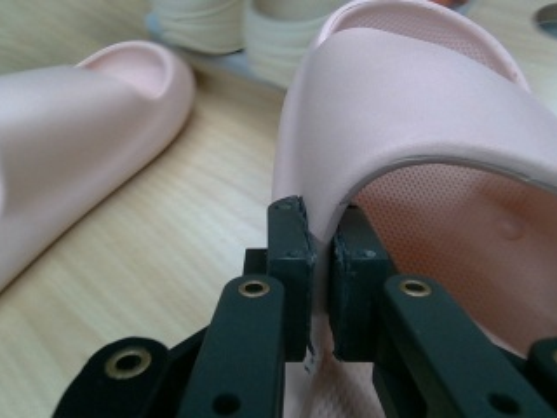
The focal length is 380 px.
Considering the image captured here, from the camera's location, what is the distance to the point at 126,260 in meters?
0.226

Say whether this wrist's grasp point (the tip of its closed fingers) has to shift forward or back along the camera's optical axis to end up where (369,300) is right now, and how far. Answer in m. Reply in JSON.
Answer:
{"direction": "back", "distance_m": 0.036}

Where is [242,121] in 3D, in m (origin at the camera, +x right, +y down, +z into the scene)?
(-0.026, -0.063, 0.274)

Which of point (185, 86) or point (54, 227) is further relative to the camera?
point (185, 86)

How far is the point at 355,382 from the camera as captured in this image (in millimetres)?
105

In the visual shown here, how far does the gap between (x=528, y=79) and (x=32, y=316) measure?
352mm

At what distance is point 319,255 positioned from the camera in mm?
87

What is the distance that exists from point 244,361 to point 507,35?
1.087 ft

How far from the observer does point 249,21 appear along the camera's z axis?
0.772 feet

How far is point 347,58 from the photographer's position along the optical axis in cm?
13.7

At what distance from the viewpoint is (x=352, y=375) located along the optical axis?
0.345 feet

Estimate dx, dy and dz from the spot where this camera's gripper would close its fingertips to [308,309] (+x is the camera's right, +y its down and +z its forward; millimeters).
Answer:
(-3, 14, -33)

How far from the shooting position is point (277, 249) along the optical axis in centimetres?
7.8

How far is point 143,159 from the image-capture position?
247 mm

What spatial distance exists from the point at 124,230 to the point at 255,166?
0.092 metres

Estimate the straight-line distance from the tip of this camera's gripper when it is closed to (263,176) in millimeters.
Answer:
137

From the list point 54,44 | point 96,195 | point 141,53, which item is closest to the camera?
point 96,195

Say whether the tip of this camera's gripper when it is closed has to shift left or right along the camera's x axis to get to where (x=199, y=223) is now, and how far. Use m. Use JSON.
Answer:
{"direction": "left", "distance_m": 0.058}

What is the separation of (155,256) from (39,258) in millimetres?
77

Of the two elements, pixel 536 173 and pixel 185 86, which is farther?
pixel 185 86

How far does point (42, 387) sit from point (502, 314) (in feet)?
0.705

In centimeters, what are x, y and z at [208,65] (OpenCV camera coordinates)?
(-5.8, -11.9, 31.3)

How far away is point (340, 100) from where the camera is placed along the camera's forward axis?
0.111 m

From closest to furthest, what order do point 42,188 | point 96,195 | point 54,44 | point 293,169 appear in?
point 293,169
point 42,188
point 96,195
point 54,44

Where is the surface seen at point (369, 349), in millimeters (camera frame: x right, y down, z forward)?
(19, 30, 80)

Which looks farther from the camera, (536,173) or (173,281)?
(173,281)

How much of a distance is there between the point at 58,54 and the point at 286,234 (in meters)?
0.368
